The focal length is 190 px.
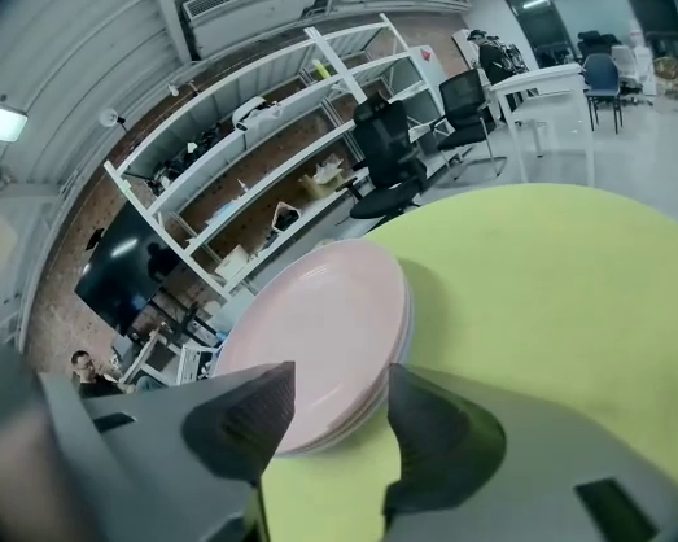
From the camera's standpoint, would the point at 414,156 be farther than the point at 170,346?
No

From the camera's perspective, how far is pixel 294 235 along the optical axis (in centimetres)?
218.0

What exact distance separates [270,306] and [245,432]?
241 mm

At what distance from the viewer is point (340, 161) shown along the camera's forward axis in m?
1.552

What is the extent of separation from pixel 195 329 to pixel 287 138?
2.395 metres

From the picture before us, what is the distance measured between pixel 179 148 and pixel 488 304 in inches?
91.77

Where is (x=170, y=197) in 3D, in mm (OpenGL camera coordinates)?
(-1249, 542, -1135)

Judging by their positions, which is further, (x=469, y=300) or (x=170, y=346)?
(x=170, y=346)

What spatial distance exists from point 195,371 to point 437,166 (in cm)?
275.7

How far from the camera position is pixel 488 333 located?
12.1 centimetres

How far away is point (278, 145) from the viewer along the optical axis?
1.824m

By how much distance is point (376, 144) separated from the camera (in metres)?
1.359

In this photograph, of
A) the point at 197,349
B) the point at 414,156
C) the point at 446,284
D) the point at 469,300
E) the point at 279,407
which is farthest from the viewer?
the point at 414,156

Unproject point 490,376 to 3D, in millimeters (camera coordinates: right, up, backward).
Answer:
(99, -70, -100)

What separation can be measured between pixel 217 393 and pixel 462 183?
225.0 centimetres

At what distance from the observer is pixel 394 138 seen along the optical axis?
1242 millimetres

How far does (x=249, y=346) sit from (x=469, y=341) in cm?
26.5

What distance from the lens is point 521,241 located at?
0.150 m

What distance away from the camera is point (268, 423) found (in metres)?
0.074

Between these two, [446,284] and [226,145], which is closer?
[446,284]

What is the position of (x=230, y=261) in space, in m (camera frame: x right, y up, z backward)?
(-0.878, 0.078, -1.461)

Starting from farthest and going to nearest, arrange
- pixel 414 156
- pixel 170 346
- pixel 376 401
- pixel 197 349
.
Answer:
pixel 170 346
pixel 414 156
pixel 197 349
pixel 376 401

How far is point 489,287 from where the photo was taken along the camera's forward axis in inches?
5.71
